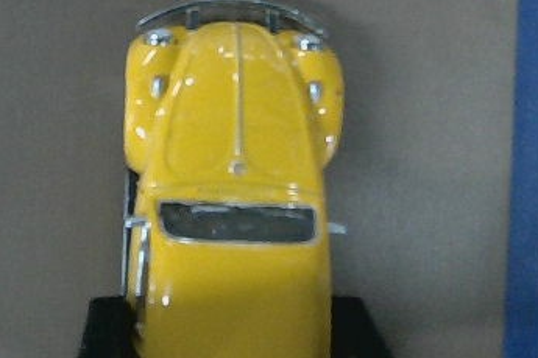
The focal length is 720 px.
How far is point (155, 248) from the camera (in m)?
0.136
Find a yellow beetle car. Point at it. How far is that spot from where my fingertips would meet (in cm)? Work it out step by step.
Where the fingertips would meet: pixel (232, 334), depth ≈ 16.0 cm
Yellow beetle car: pixel (233, 80), depth ≈ 14.9 cm
Ahead = object depth - fingertip depth = 14.9 - 16.0 = -1.1 cm
Right of the fingertips ≈ -0.1 cm
Down from the fingertips ≈ -5.7 cm
Total distance = sqrt(ahead^2 + right^2 + down^2) = sqrt((-1.1)^2 + (-0.1)^2 + (-5.7)^2) = 5.8 cm
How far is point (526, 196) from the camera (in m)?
0.182
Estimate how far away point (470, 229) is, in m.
0.182
